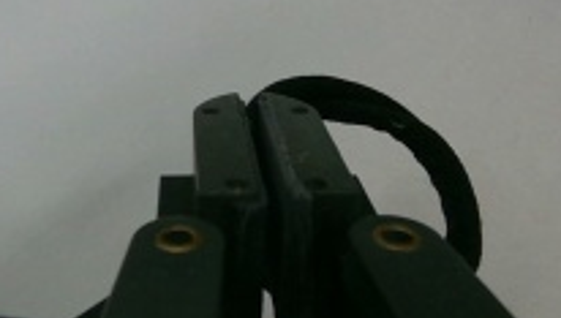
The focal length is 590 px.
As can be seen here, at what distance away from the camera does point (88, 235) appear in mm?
171

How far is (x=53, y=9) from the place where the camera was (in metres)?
0.211

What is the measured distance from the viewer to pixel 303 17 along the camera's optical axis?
0.709 feet

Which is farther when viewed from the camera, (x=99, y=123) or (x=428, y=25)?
(x=428, y=25)

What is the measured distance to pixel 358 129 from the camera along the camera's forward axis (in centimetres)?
19.4

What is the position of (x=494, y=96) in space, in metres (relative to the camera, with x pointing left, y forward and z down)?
(-0.070, 0.205, -0.021)

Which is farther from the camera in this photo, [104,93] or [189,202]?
[104,93]

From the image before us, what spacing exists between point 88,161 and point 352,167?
83 mm

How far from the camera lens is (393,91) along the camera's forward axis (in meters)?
0.204

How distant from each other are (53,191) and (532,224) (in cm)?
14.2

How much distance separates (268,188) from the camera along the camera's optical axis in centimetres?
8.8

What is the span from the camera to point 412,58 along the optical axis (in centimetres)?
21.1

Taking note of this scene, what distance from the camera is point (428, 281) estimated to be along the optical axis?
66 millimetres

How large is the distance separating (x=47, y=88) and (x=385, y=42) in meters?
0.119

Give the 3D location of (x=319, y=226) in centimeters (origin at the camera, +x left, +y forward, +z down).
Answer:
(-0.5, 7.8, 0.8)

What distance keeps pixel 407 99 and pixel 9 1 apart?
15.1cm

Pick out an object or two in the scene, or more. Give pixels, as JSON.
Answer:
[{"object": "black elastic ring", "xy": [439, 172]}]

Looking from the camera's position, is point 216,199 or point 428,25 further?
point 428,25
